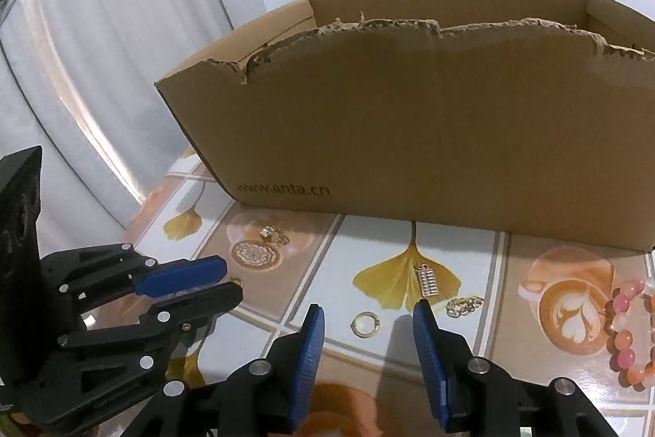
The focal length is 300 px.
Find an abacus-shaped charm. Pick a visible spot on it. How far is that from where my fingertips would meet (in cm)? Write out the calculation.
Where the fingertips would meet: pixel (369, 321), depth ≈ 12.9 cm
Abacus-shaped charm: pixel (429, 280), depth ≈ 14.2 cm
Forward = object depth - fingertip depth = 14.2 - 12.9 = 1.3 cm
Right of the fingertips ≈ 3.0 cm
Down from the fingertips ≈ -1.6 cm
Distance = √(forward² + right² + down²) = √(1.3² + 3.0² + (-1.6)²) = 3.6 cm
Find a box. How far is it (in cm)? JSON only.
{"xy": [442, 123], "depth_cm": 10.7}
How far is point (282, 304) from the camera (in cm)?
15.3
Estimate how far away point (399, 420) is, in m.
0.106
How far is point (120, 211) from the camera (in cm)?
92.2
